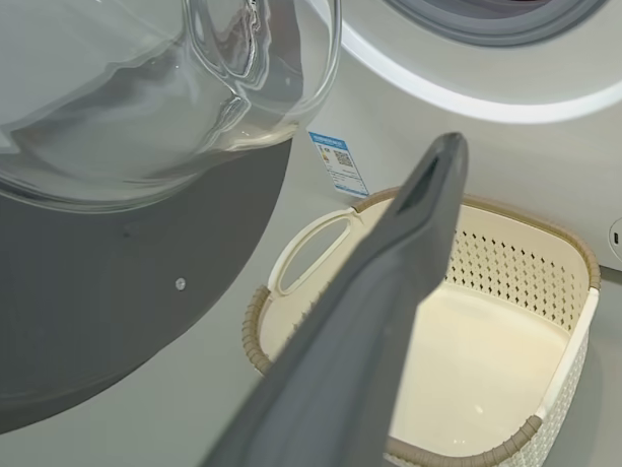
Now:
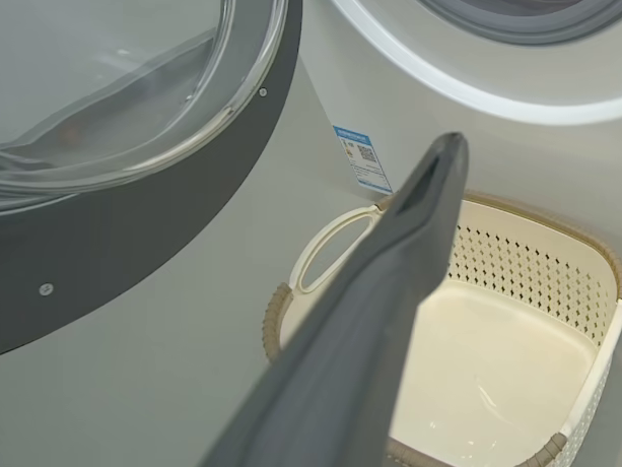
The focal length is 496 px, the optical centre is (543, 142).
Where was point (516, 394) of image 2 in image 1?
[495, 386]
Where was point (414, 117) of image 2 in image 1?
[391, 119]
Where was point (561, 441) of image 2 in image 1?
[536, 423]
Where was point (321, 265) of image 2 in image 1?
[299, 267]
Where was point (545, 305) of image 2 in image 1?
[522, 299]
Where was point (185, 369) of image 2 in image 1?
[164, 375]
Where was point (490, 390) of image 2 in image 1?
[469, 383]
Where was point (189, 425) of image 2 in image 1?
[170, 430]
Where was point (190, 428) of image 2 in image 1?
[171, 433]
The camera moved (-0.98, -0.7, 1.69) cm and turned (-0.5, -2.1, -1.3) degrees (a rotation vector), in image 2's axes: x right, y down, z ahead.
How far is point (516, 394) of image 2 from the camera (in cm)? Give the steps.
Same point in image 1: (495, 386)
Lens distortion: small
Corrected for the turn = (495, 386) rotated by (0.5, 2.1, 1.3) degrees = (508, 379)
Parallax in y = 379 - 394 = -15 px
Pixels from centre = 379 - 142 = 237 px
Depth = (focal length * move down - pixels from centre * move ahead) / parallax = (496 * (-0.7) - 237 * 1.69) / (-15) = (-347.2 - 400.53) / (-15) = -747.73 / (-15) = 49.8 cm
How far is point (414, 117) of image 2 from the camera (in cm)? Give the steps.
Same point in image 1: (391, 119)
Lens distortion: small
Corrected for the turn = (391, 119) rotated by (0.5, 2.1, 1.3) degrees = (411, 112)
Parallax in y = 112 - 117 = -5 px, too small to triangulate
Estimated depth ≈ 55.6 cm
